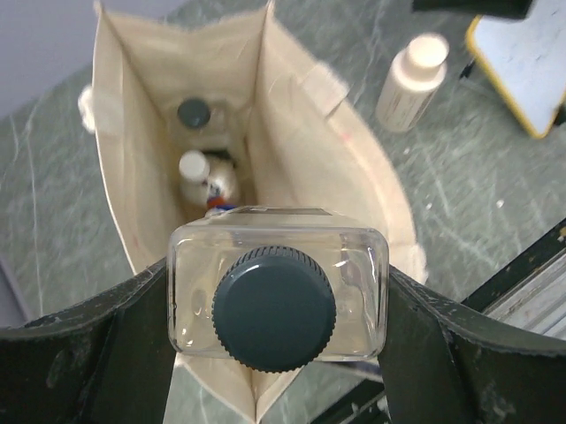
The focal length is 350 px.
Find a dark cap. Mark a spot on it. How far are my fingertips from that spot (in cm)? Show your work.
Where the fingertips would meet: pixel (285, 258), depth ~ 14.9 cm
Dark cap: pixel (273, 305), depth ~ 8.8 cm
Ahead = object depth - fingertip depth = 8.8 - 14.9 = -6.1 cm
Right of the fingertips ~ -0.3 cm
Down from the fingertips ~ 0.4 cm
Straight-line distance = sqrt(ahead**2 + right**2 + down**2) = sqrt((-6.1)**2 + (-0.3)**2 + 0.4**2) = 6.1 cm
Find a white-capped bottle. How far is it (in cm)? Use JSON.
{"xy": [193, 166], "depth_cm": 38.6}
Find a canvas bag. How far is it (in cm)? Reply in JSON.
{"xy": [292, 150], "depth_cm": 39.1}
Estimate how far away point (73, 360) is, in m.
0.062
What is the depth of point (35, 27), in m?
0.534
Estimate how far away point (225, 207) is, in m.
0.439
